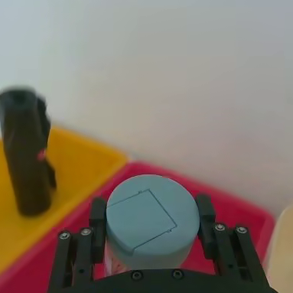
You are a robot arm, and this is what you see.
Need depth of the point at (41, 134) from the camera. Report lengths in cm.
32.4 cm

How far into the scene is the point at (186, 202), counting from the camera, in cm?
16.3 cm

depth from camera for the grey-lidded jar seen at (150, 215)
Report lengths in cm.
15.6 cm

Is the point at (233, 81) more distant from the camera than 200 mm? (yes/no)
yes

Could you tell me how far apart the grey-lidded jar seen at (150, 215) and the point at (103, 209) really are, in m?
0.025 m

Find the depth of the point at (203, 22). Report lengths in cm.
34.6 cm

